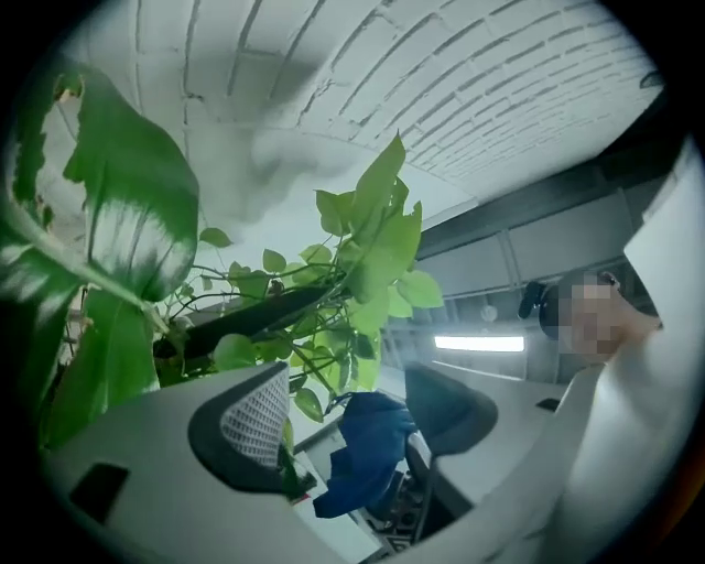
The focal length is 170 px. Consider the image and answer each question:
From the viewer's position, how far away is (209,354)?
9.89 inches

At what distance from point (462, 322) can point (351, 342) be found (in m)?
2.527

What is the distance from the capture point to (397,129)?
12.66 inches

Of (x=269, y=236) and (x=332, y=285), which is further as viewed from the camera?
(x=269, y=236)

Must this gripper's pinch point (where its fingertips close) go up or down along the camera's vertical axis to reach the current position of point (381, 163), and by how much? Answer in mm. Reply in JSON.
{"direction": "up", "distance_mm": 267}

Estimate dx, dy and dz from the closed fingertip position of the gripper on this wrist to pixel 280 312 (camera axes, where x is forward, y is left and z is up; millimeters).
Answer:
(248, 168, -17)

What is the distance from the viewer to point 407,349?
3.349 meters

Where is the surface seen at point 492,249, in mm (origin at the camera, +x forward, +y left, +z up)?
(1459, -1540, 345)

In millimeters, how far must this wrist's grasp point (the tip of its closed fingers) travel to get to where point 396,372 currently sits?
4230

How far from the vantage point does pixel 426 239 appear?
95.54 inches

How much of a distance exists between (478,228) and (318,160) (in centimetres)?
228.8

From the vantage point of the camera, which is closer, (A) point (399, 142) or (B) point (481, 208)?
(A) point (399, 142)

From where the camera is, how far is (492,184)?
91.6 centimetres

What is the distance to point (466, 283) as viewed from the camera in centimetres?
179.7

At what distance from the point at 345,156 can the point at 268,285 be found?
1.326 feet

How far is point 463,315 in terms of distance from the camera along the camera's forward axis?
2218mm

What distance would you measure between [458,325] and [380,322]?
2.693m

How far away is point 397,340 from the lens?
3509 mm

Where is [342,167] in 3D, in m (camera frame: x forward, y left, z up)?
(0.424, 0.025, 0.328)

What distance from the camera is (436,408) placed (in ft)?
0.258

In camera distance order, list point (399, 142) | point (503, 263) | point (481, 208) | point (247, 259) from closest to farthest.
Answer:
point (399, 142)
point (247, 259)
point (503, 263)
point (481, 208)

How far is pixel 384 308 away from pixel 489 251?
1932mm

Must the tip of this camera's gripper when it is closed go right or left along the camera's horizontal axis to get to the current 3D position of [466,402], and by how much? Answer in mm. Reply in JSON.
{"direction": "right", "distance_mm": 50}

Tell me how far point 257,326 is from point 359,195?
0.348 metres

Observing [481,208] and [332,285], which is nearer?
[332,285]

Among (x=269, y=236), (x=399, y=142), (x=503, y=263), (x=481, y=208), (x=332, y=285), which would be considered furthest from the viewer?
(x=481, y=208)

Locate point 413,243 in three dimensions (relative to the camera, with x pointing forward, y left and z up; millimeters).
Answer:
(185, -74, 44)
